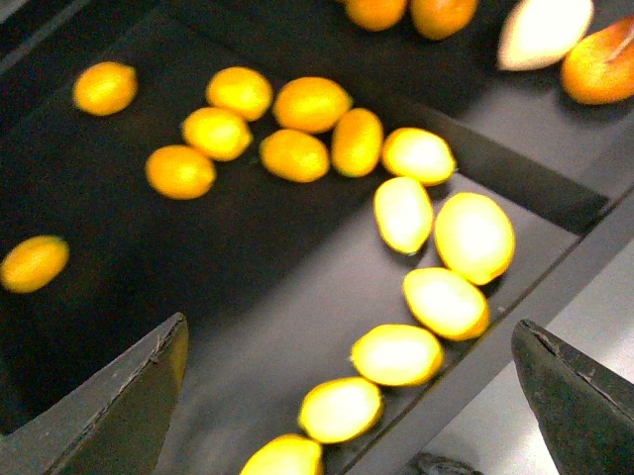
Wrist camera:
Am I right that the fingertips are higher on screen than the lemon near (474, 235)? no
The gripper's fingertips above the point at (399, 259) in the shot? no
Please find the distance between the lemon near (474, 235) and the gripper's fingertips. 27.7 centimetres
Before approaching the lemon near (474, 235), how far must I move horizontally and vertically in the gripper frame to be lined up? right: 12.8 centimetres / down: 9.7 centimetres
